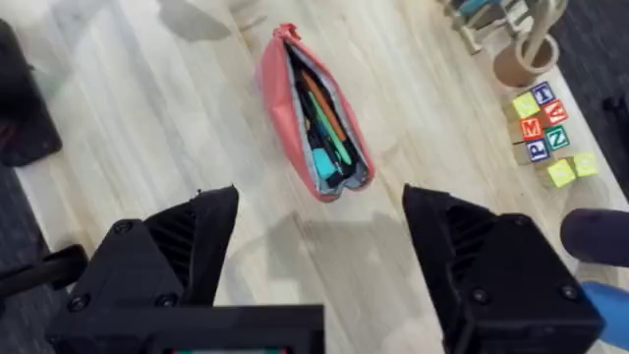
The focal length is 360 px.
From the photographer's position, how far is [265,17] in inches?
20.49

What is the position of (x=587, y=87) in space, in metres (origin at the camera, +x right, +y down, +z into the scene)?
(1.069, -0.337, 1.431)

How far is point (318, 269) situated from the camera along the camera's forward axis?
49.7 cm

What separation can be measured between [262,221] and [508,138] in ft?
1.222

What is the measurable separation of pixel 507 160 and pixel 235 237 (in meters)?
0.402

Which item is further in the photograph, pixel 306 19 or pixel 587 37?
pixel 587 37

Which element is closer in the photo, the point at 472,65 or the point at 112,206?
the point at 112,206

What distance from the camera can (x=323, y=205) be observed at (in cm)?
50.3

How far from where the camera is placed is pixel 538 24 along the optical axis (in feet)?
1.480

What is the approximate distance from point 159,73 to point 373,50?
30.8 cm

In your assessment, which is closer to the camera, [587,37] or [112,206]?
[112,206]

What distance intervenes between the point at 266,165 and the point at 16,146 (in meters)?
0.334

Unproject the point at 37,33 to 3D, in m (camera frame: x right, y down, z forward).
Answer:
(-0.396, -0.194, 0.506)

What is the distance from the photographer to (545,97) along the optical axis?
496 millimetres

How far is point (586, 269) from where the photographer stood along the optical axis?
511 millimetres

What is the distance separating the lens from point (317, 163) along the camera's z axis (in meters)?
0.475

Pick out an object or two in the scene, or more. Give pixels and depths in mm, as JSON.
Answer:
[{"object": "orange pen", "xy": [316, 96], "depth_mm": 468}, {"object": "wooden cup", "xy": [516, 64], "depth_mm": 478}]

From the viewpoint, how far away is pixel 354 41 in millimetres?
523
